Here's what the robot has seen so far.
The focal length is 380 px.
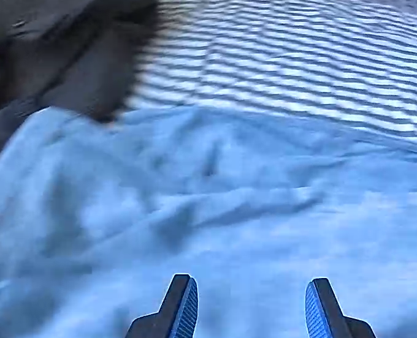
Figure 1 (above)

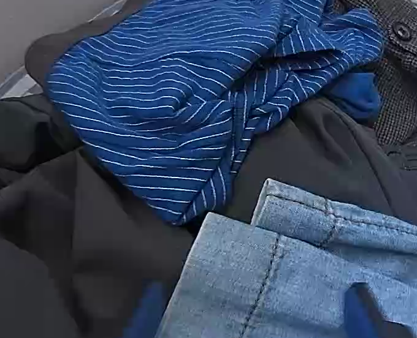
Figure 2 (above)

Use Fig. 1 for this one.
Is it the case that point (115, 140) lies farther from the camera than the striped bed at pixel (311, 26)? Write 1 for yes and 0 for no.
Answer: 0
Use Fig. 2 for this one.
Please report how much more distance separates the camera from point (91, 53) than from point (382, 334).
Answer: Roughly 98 millimeters
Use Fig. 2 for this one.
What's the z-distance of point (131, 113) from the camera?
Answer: Roughly 155 millimeters
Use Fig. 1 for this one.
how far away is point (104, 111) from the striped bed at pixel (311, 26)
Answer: Roughly 347 millimeters
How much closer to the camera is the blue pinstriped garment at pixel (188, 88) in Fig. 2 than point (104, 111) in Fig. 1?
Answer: 212 millimeters
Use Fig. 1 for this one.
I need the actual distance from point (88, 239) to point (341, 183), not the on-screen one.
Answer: Roughly 233 millimeters
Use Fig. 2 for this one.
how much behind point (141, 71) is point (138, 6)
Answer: Roughly 46 millimeters
